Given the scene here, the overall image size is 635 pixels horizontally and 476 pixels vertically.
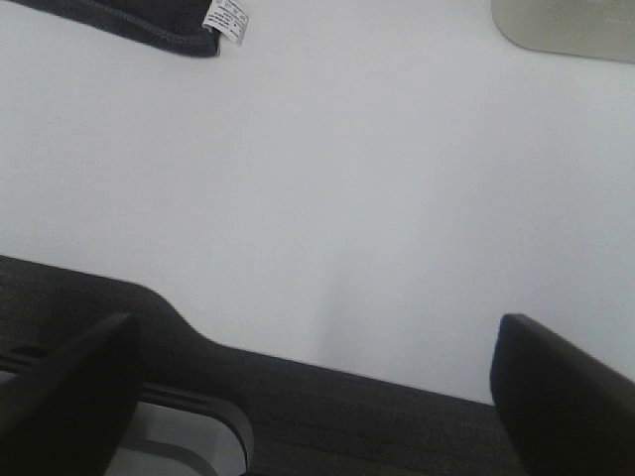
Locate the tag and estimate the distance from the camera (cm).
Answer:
(226, 19), 32.4 cm

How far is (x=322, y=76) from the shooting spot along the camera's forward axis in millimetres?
325

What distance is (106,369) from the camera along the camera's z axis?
0.101 meters

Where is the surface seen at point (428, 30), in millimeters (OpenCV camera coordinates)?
(73, -127, 333)

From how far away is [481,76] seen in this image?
32.9 cm

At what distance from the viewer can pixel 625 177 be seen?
1.060 feet

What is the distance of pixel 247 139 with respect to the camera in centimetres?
31.7

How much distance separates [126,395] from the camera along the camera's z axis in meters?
0.110

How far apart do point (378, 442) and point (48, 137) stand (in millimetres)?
273

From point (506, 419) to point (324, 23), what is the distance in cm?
28.1

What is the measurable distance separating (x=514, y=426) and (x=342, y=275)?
0.647 feet

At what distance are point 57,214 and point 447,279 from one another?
0.243 meters

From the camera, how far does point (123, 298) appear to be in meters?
0.295

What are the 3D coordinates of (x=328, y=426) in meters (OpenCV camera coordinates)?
(0.006, 0.120, 0.290)

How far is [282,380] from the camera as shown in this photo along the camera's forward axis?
0.964ft
